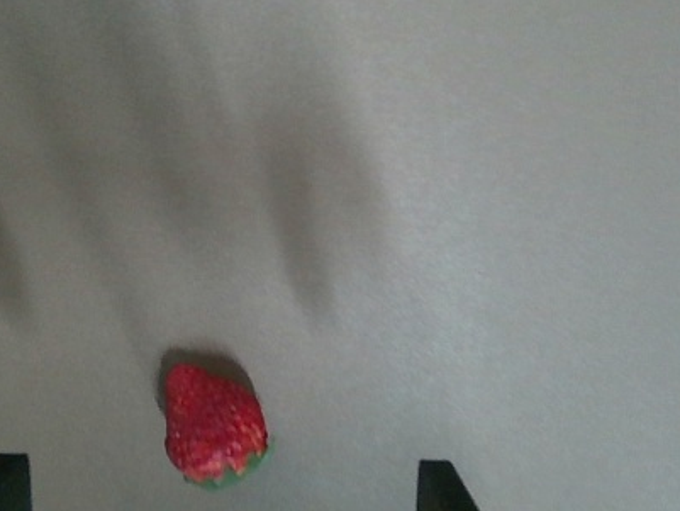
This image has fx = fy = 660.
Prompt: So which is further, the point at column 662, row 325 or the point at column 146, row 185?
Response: the point at column 662, row 325

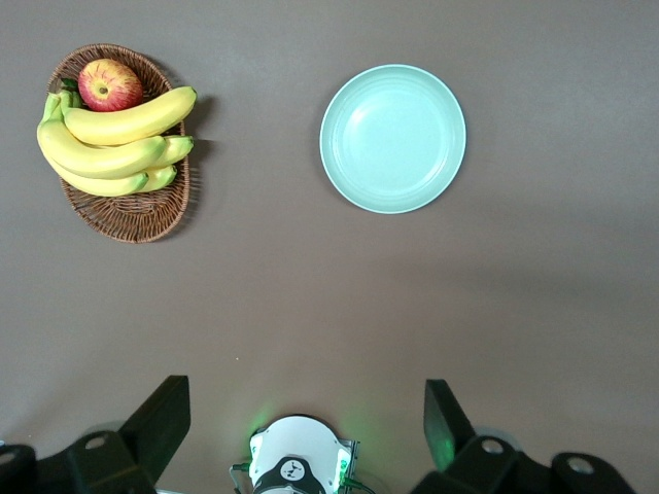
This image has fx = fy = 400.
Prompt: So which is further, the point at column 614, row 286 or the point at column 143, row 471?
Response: the point at column 614, row 286

